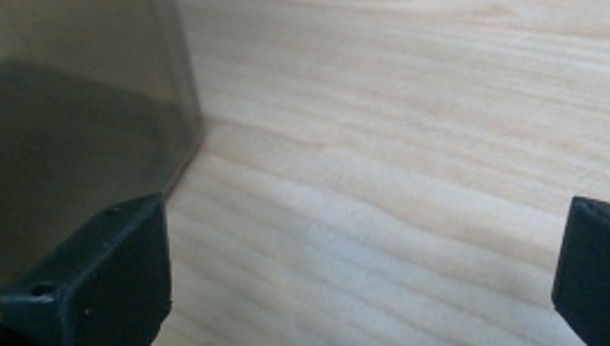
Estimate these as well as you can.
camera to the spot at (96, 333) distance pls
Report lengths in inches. 2.7
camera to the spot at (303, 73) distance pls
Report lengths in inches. 7.5
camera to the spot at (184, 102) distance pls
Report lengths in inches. 6.7
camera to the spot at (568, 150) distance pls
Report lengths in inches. 6.0
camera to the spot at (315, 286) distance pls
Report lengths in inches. 5.2
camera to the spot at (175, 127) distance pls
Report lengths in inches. 6.5
